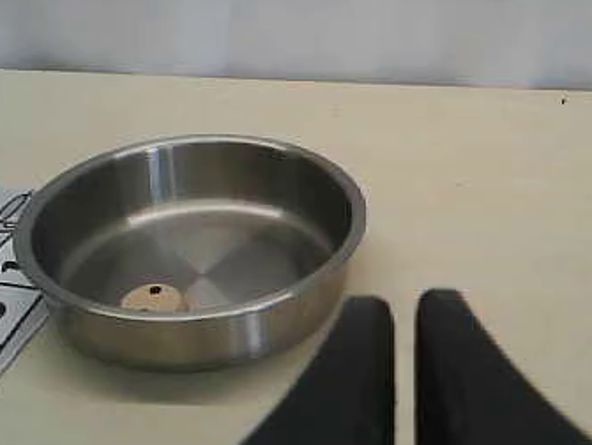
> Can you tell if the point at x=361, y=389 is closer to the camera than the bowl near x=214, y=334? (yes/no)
yes
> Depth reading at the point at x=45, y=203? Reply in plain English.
Maybe 47.9cm.
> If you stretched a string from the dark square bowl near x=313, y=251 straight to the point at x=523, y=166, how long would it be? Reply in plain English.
No dark square bowl in view, so I can't say.
